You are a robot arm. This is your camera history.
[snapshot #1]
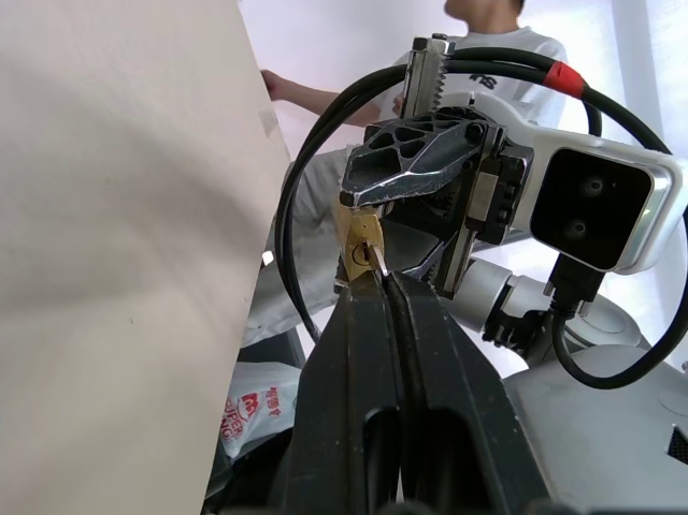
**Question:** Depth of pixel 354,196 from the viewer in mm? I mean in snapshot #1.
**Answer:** Around 100 millimetres.

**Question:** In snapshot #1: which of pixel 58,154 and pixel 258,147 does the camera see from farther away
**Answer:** Pixel 258,147.

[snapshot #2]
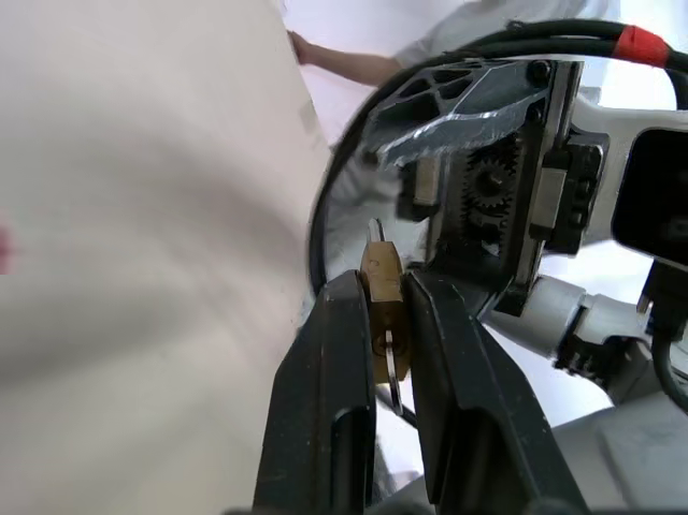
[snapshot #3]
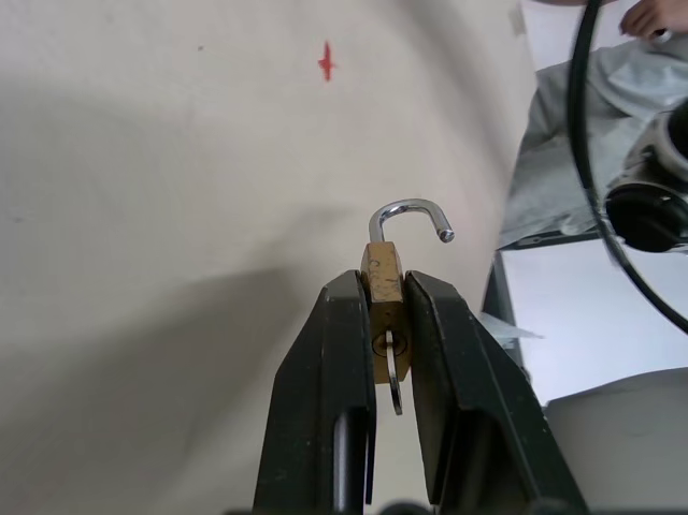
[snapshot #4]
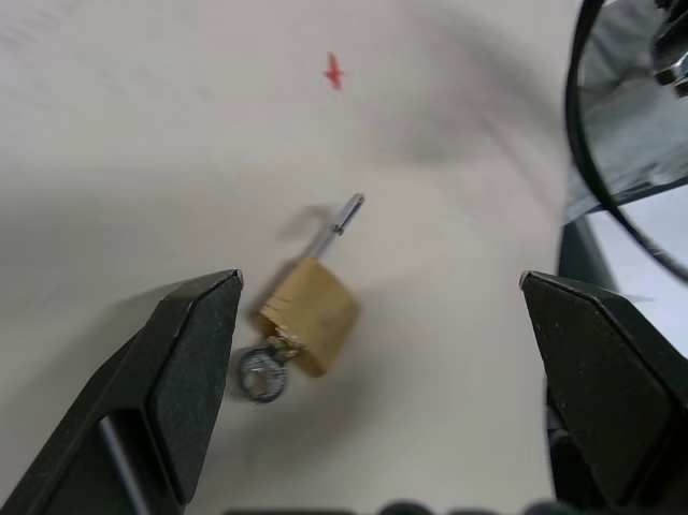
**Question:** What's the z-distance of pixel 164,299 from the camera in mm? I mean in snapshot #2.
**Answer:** Around 181 millimetres.

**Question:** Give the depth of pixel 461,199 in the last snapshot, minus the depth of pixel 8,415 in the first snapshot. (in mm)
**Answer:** 63 millimetres.

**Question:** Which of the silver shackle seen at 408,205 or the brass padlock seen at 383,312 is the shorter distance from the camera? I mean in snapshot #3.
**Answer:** The brass padlock.

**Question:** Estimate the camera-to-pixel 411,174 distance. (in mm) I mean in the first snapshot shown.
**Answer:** Around 111 millimetres.

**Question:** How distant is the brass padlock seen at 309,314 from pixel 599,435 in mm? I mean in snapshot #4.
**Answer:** Around 65 millimetres.

